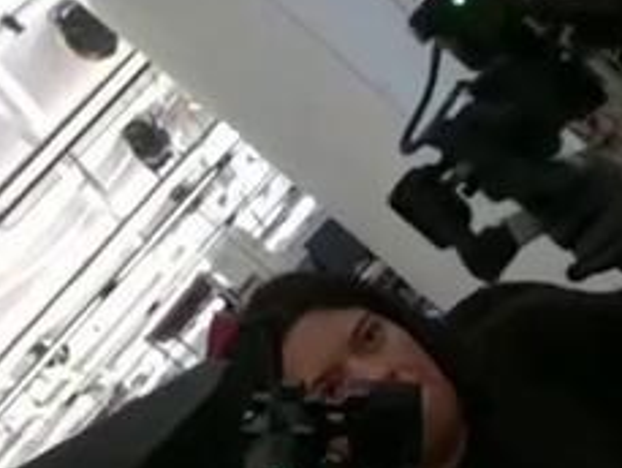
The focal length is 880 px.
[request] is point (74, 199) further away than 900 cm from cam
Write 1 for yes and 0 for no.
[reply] 0
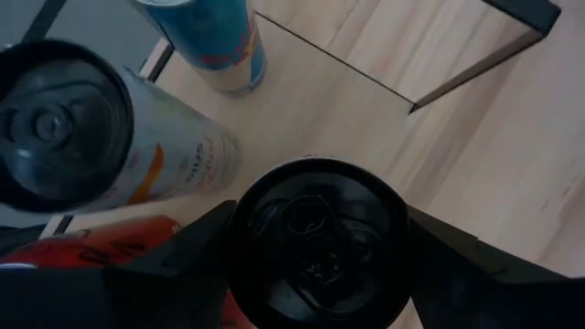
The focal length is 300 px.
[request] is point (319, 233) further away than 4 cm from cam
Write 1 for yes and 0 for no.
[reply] 1
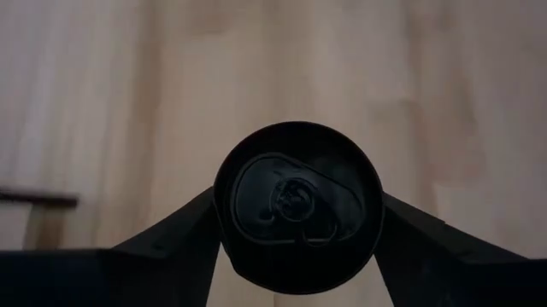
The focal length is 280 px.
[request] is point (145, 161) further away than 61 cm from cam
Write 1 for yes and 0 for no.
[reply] 0
